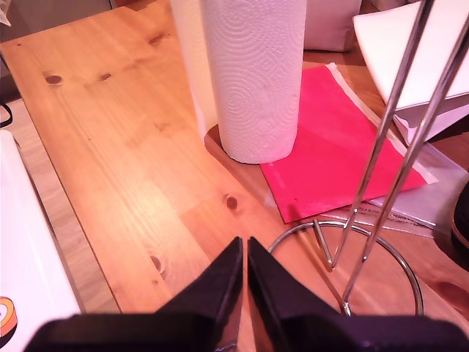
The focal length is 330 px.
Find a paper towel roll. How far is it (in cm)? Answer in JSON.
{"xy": [254, 38], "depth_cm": 27.9}
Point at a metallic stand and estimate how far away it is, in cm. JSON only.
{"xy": [437, 100], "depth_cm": 13.3}
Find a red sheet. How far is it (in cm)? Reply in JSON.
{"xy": [316, 180], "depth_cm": 36.4}
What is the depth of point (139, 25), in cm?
65.6
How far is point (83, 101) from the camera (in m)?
0.491
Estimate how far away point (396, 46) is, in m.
0.422
